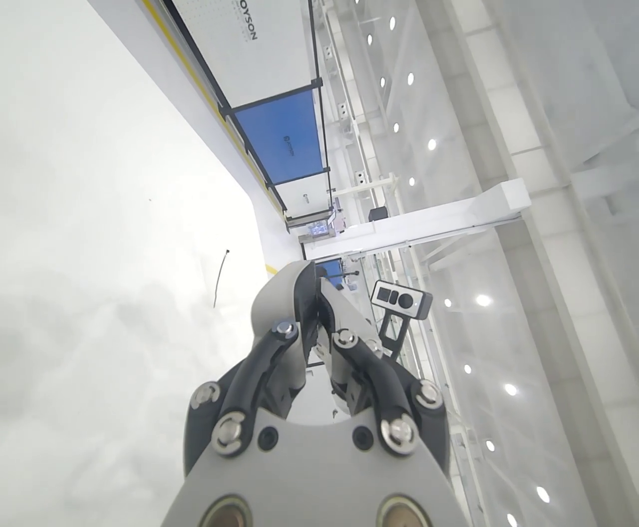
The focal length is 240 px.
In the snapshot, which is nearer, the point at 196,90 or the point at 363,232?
the point at 196,90

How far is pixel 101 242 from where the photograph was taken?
217 mm

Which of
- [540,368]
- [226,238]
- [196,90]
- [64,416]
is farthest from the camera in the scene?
[540,368]

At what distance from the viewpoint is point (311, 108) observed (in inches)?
77.40

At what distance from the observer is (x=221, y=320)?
41.8 centimetres

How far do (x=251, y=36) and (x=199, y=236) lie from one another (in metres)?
1.71

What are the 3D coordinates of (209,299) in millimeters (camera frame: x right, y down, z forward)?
(-177, 39, 391)

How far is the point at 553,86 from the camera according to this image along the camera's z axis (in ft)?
6.61

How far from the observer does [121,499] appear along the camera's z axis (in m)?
0.18

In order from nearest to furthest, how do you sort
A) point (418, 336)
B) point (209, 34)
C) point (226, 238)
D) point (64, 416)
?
point (64, 416) → point (226, 238) → point (209, 34) → point (418, 336)

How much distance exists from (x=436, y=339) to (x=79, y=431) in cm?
555.3

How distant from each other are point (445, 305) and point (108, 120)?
16.397 ft

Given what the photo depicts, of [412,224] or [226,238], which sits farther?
[412,224]

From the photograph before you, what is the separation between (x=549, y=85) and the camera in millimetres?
2051

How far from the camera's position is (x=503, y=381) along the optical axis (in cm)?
329.4

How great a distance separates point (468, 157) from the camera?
9.769 ft

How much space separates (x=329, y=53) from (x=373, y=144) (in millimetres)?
1928

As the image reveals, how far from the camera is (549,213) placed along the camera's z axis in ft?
7.23

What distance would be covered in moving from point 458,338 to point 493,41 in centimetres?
421.3

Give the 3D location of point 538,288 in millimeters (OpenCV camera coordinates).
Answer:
(2598, 132, 2555)

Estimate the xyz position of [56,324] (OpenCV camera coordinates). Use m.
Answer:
(-0.196, 0.036, 0.167)

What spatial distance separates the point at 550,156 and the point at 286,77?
106.73 inches

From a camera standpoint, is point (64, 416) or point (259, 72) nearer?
point (64, 416)
